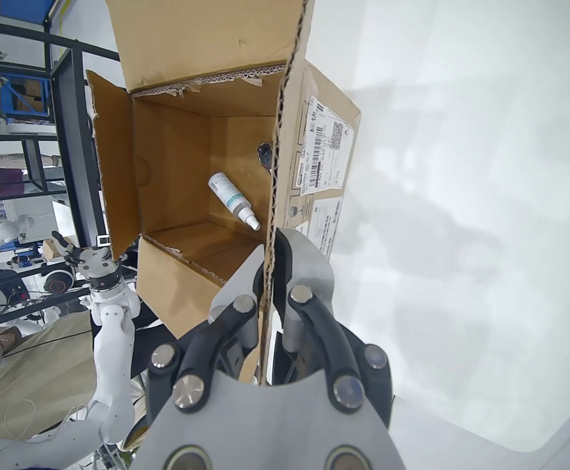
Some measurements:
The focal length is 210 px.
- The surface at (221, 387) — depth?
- The distance from the camera to the surface at (221, 387) is 2.4in.
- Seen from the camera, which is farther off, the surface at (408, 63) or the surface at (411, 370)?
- Comparing how far the surface at (408, 63) and the surface at (411, 370) are from the camera, the farther is the surface at (411, 370).
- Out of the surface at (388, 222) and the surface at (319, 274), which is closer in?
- Comparing the surface at (388, 222) with the surface at (319, 274), the nearer to the camera is the surface at (319, 274).
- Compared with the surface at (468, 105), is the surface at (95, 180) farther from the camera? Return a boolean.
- true
